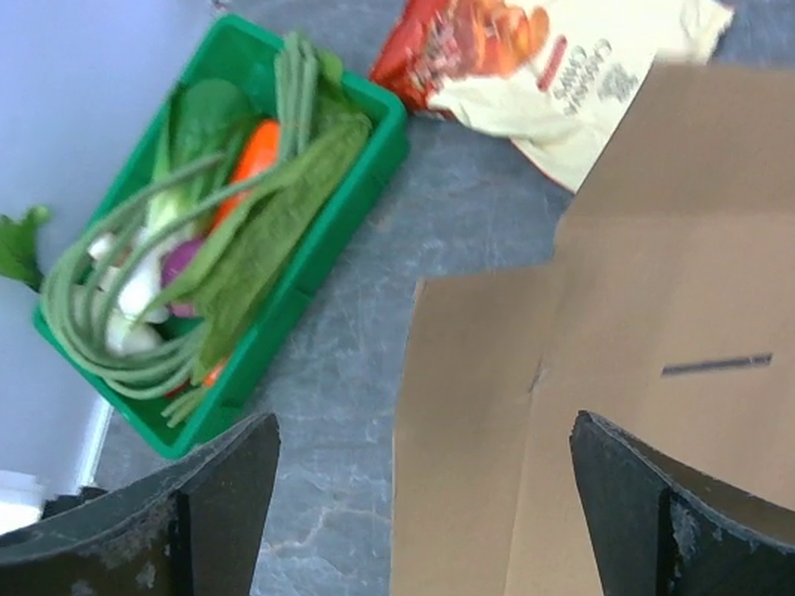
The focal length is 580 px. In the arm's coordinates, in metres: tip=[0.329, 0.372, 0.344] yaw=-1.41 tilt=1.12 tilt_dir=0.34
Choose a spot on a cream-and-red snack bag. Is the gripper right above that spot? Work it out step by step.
Cream-and-red snack bag: pixel (544, 75)
Going straight down, the gripper lands at: (499, 445)
Offset right in the picture ≈ 0.003 m
Offset up in the picture ≈ 0.319 m
Picture right, in the arm's axes = (cos(yaw), sin(yaw)) = (cos(-1.41), sin(-1.41)) = (0.160, -0.987)
Picture up, in the arm's axes = (-sin(yaw), cos(yaw)) = (0.987, 0.160)
Move = offset right × picture right + offset up × picture up = 0.003 × (0.160, -0.987) + 0.319 × (0.987, 0.160) = (0.315, 0.048) m
Target = tip + move = (0.329, 0.372) + (0.315, 0.048) = (0.644, 0.420) m
Distance to move = √(0.315² + 0.048²) = 0.319 m
Lined up (within 0.02 m)? 0.319 ≥ 0.02, so no
